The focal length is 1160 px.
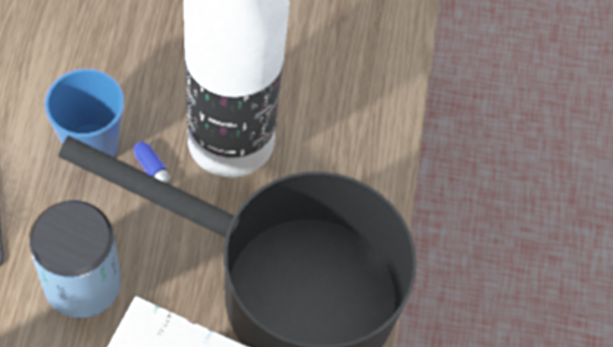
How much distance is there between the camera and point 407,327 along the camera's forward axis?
1.898 meters

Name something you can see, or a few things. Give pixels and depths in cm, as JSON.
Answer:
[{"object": "can", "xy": [75, 258], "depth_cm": 99.3}, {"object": "plug", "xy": [152, 162], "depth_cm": 114.5}]

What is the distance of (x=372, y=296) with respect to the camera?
1113 mm

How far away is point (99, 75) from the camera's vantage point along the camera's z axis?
1.112 metres

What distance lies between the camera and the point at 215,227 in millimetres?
1037

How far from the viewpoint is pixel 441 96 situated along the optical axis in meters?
2.107

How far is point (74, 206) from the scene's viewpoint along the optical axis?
101.5cm

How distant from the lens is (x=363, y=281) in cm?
111.9

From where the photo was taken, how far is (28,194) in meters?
1.138
